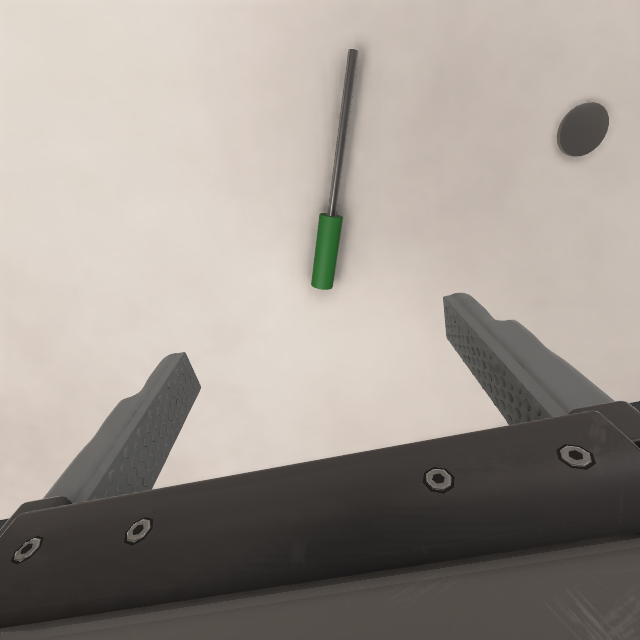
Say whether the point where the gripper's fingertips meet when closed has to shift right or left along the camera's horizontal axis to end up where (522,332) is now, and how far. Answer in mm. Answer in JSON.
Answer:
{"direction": "right", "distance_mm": 64}

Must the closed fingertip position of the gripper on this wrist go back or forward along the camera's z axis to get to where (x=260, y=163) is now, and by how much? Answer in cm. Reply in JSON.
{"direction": "forward", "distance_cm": 7.5}

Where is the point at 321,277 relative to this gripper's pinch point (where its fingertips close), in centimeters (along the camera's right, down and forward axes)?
(0.3, -4.0, 9.3)

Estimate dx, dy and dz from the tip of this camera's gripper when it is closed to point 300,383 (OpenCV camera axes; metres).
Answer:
(-0.015, 0.044, 0.150)

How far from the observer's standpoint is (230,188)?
0.765 ft

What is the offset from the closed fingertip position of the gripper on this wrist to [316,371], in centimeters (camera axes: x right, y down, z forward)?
(-0.1, 3.3, 14.5)

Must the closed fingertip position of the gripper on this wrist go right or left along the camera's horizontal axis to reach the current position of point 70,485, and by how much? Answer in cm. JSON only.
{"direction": "left", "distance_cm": 6.3}

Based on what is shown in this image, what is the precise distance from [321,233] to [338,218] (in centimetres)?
1.5

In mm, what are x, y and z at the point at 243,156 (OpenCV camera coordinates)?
(-49, -105, 225)

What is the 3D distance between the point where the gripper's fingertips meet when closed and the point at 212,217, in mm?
140

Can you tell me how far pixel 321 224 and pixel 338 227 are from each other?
1.1 centimetres

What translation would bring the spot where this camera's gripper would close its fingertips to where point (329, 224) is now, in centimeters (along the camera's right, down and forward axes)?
(0.8, -7.3, 7.7)

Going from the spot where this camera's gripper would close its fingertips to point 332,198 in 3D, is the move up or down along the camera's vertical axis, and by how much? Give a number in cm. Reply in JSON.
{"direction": "up", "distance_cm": 8.9}

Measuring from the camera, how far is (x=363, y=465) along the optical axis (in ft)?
0.199

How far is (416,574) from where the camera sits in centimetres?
4.4

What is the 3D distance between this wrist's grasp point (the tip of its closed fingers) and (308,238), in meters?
0.118

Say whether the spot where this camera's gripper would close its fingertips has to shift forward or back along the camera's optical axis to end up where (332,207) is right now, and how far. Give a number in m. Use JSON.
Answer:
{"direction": "forward", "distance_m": 0.077}

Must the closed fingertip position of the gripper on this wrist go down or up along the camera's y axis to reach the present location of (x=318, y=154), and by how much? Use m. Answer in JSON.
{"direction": "up", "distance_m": 0.117}

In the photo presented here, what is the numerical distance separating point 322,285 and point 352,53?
13.5cm

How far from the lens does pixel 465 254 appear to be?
0.842ft
